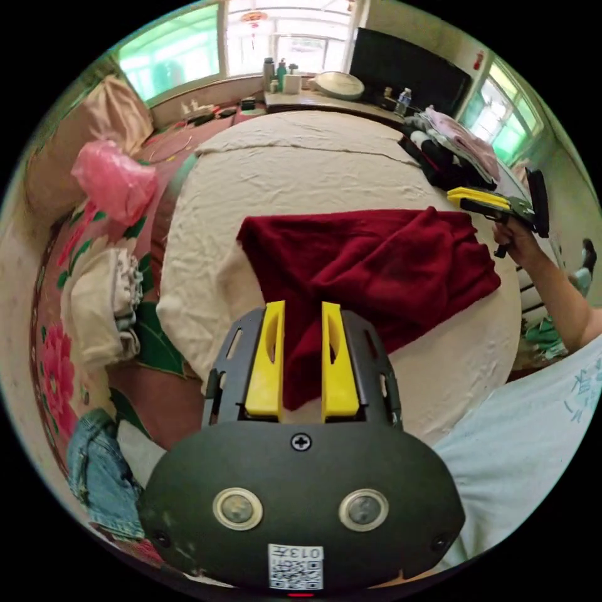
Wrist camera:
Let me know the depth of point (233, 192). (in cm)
I'd estimate 35.6 cm.

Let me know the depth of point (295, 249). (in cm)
I'd estimate 29.6 cm.

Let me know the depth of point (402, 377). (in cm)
I'd estimate 27.4 cm.

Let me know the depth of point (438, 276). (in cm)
I'd estimate 26.6 cm.

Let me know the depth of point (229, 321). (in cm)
I'd estimate 27.2 cm.

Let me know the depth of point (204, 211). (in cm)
I'd estimate 33.3 cm.

